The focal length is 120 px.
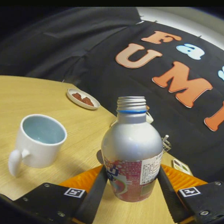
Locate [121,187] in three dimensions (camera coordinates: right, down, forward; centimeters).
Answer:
(0.8, 10.3, 11.3)

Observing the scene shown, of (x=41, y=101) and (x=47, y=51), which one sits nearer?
(x=41, y=101)

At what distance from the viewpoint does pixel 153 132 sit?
4.34 inches

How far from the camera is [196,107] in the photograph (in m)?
0.649

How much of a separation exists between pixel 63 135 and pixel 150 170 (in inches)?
5.85

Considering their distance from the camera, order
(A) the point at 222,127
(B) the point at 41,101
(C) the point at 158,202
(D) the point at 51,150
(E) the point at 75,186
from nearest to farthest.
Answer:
1. (E) the point at 75,186
2. (D) the point at 51,150
3. (C) the point at 158,202
4. (B) the point at 41,101
5. (A) the point at 222,127

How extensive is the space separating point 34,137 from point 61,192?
179 mm

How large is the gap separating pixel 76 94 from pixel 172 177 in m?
0.689

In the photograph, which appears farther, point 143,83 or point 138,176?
point 143,83

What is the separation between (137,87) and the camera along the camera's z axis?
803 millimetres

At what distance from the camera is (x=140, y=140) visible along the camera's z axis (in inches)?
3.99

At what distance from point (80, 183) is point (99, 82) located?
0.899 meters

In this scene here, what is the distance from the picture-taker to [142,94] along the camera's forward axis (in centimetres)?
79.2

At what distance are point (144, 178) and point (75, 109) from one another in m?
0.496

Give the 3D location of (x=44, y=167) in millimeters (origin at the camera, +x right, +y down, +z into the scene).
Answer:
(-138, 117, 177)

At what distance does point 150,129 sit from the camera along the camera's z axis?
4.40 inches

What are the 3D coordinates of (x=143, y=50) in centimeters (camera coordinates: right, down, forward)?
(22.3, -55.5, 78.0)

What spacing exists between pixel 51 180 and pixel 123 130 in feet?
0.613

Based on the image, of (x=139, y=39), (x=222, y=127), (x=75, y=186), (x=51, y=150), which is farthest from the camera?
(x=139, y=39)

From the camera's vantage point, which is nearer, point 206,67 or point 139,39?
point 206,67

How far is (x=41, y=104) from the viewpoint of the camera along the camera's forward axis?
385 mm

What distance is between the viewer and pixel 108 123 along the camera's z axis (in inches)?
25.52

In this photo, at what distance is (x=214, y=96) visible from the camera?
58.6 cm
